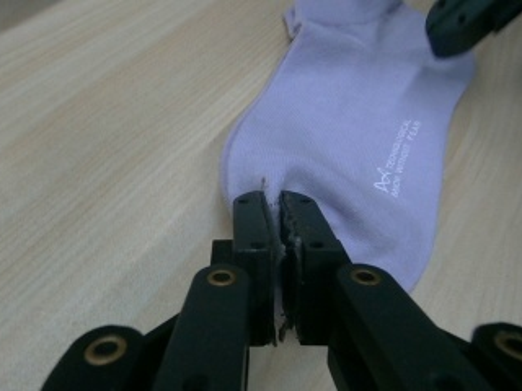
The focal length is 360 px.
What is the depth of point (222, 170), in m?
0.125
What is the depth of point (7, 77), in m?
0.143
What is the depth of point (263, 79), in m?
0.164
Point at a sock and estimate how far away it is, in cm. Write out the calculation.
Position in the image: (338, 137)
Endpoints: (270, 83), (443, 163)
Span in the image = √((443 - 270)² + (163 - 83)²) = 191 px
Actual span ≈ 8.2 cm
Depth = focal length × actual span / span in the image = 360 × 8.2 / 191 = 15.5 cm
